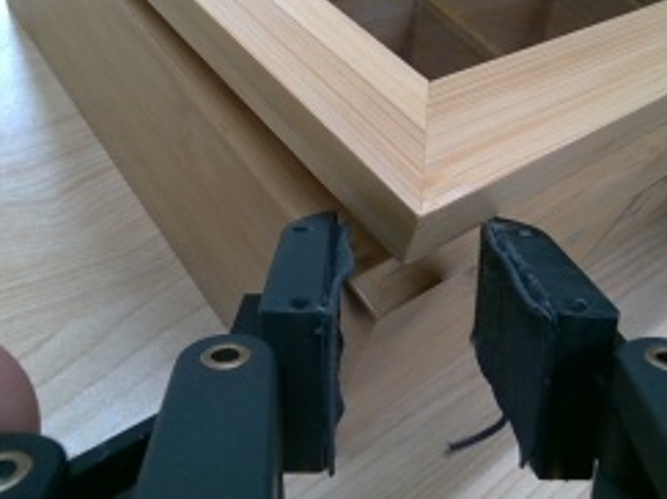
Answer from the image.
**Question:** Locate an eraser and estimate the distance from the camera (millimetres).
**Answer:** can't see any eraser

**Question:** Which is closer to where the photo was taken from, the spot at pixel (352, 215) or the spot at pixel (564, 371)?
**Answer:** the spot at pixel (564, 371)

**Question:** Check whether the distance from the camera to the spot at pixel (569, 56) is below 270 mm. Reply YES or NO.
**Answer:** YES

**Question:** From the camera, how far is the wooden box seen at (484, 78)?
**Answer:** ~108 mm

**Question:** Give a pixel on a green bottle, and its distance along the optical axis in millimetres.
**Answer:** not visible

